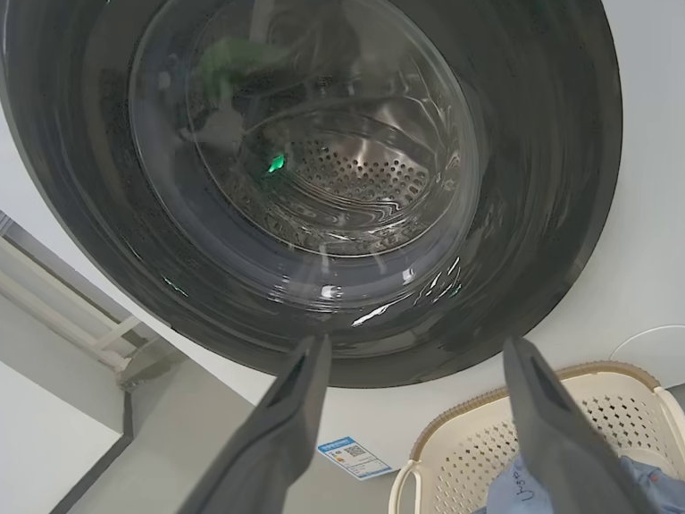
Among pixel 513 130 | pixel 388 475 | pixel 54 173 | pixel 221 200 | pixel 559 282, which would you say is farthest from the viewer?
pixel 388 475

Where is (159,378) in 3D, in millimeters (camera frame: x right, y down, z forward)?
(-686, 461, 1750)

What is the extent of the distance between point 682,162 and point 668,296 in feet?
0.449

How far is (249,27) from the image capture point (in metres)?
0.350

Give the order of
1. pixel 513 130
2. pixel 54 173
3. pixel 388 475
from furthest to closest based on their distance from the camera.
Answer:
pixel 388 475 > pixel 54 173 > pixel 513 130

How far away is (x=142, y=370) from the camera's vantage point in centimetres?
175.1

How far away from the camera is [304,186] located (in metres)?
0.456

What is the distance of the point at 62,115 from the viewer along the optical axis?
1.220 feet

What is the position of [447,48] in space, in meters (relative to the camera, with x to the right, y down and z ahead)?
(0.068, -0.135, 0.287)

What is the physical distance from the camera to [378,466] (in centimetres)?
63.3

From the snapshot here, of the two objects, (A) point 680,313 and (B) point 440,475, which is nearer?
(A) point 680,313

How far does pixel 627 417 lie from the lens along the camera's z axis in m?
0.422

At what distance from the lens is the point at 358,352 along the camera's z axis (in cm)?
45.3

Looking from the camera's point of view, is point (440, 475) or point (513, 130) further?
point (440, 475)

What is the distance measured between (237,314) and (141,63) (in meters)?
0.238

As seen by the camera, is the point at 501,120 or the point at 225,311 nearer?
the point at 501,120

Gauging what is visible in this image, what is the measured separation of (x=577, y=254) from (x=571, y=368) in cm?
16.8

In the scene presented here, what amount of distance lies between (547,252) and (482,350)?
0.410ft

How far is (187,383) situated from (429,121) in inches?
55.38

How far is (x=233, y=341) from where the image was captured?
0.484 metres

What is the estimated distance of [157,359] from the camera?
1.731 metres

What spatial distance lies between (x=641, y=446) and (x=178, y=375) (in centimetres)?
150.3

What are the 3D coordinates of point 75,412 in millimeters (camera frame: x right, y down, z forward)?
(-812, 478, 1434)
